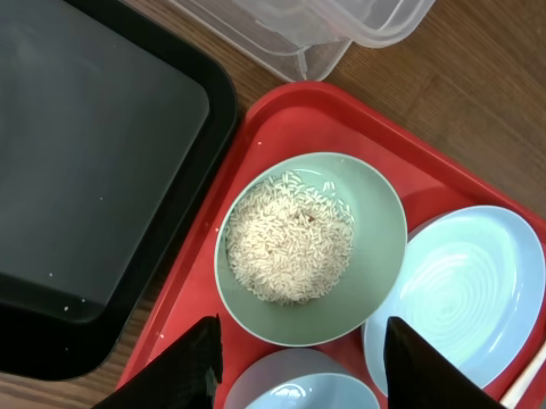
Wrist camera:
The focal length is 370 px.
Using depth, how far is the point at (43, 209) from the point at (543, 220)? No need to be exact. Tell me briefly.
Estimated: 372 mm.
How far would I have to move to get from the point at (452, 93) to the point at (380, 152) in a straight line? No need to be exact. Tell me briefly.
~74 mm
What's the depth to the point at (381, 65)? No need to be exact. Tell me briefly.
Somewhere near 245 mm.
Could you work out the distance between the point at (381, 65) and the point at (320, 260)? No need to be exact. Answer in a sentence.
They're about 139 mm apart.
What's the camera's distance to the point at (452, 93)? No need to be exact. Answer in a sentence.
The camera is 263 mm from the point at (452, 93).
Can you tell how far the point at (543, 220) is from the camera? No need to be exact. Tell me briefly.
300 mm, roughly.
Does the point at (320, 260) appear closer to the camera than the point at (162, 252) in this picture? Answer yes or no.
no
